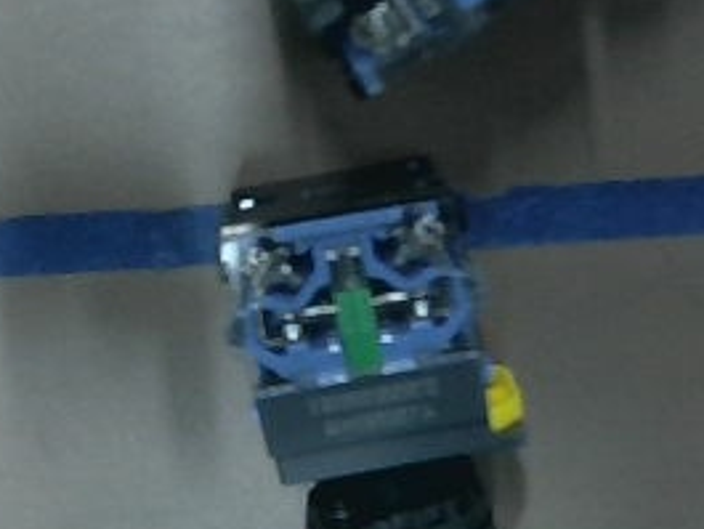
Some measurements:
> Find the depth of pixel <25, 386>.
The depth is 8.0 inches.
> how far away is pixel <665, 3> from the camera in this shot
Pixel <665, 3> sits about 7.4 inches away.
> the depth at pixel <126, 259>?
Approximately 7.8 inches.
